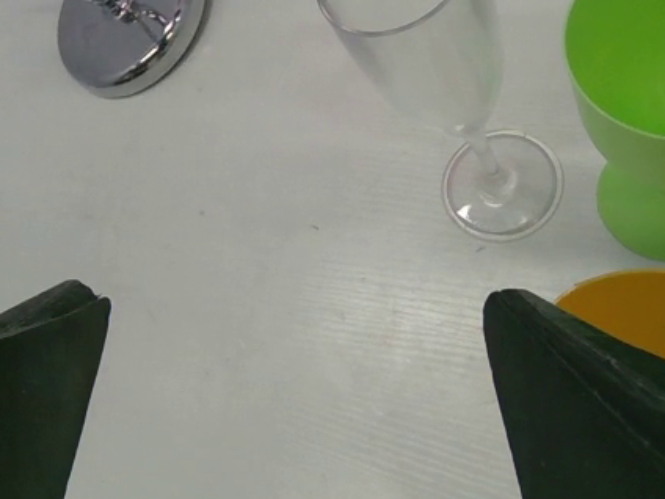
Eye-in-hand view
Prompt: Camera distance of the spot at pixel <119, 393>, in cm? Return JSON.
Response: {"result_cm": 46.8}

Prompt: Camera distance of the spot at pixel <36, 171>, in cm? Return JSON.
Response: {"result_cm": 55.9}

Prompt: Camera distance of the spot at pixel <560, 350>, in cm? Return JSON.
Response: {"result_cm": 11.1}

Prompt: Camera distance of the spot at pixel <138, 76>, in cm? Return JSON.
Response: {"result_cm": 52.6}

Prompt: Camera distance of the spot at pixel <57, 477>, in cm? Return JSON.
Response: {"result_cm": 12.2}

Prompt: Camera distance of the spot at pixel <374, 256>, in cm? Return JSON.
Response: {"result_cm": 42.1}

